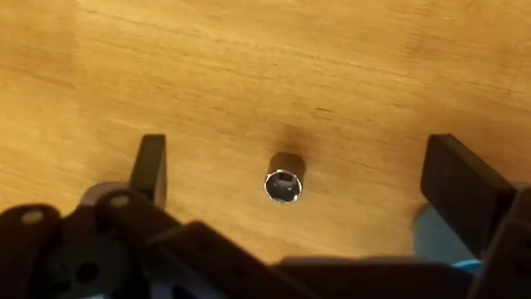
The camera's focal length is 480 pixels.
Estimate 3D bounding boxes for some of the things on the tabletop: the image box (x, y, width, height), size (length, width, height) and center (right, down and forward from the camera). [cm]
- metal socket: [265, 152, 41, 51]; [2.6, 2.4, 3.1]; [1.4, 1.8, 35.7] cm

